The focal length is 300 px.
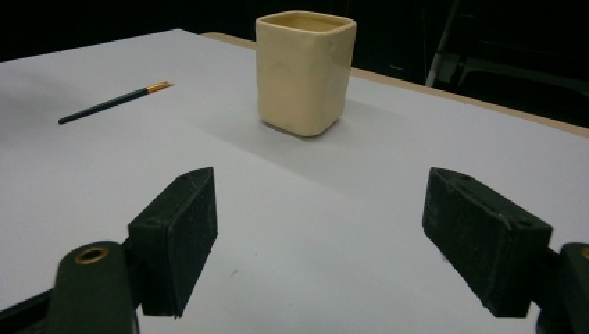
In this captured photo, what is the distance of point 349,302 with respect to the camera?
18.3 centimetres

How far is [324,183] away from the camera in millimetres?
272

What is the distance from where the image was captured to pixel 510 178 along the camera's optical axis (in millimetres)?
290

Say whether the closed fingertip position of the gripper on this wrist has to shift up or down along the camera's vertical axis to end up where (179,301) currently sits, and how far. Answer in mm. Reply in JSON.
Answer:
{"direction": "down", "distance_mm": 24}

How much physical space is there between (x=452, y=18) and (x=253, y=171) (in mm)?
1478

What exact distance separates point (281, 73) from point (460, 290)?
0.755ft

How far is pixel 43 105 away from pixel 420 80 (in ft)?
6.57

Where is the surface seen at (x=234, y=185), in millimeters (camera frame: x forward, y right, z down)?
(263, -52, 17)

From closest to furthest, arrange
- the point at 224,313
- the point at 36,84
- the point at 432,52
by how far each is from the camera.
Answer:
1. the point at 224,313
2. the point at 36,84
3. the point at 432,52

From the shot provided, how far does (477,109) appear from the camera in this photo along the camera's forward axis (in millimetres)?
410

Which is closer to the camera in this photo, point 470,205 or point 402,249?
point 470,205

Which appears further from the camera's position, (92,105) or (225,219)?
(92,105)

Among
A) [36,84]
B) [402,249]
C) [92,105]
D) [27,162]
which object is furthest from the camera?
[36,84]

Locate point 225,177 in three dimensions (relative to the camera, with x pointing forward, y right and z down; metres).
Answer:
(0.272, -0.061, 0.010)

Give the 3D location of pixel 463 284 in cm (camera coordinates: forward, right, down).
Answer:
(19.6, 11.1, 7.7)

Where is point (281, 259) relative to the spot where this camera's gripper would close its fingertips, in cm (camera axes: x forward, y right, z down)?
(9.3, -1.7, 5.7)

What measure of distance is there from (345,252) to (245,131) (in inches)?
7.24

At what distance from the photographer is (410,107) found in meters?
0.41

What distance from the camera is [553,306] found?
0.06 metres

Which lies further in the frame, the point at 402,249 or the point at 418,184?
the point at 418,184

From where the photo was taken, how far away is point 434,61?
153.2cm

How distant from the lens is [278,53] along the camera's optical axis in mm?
284

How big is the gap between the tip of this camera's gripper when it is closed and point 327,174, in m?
0.17

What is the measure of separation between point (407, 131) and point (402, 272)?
19.9 centimetres

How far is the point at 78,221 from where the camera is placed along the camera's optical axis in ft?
0.73

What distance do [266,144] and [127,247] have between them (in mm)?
256

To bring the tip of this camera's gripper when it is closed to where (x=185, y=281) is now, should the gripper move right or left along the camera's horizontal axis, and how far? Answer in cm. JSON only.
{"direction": "left", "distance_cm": 3.5}
